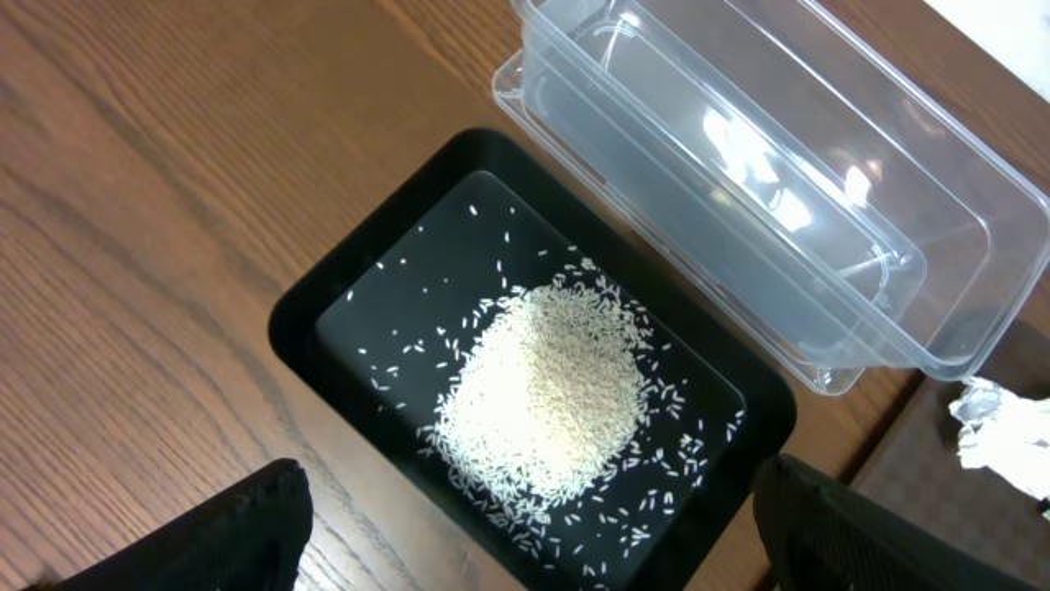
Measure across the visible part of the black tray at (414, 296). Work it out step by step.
True span: about 28.7 cm
Edges: (363, 223), (716, 537)
Span in the image = sqrt((716 - 363)^2 + (537 - 223)^2) = 472 px
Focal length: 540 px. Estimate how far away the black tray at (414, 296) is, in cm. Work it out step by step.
Distance = focal length * true span / span in the image = 540 * 28.7 / 472 = 32.8 cm
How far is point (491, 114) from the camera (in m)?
0.38
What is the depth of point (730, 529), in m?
0.34
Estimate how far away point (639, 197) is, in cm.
35.9
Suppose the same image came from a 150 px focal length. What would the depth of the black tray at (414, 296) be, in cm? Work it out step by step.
Distance = focal length * true span / span in the image = 150 * 28.7 / 472 = 9.1 cm
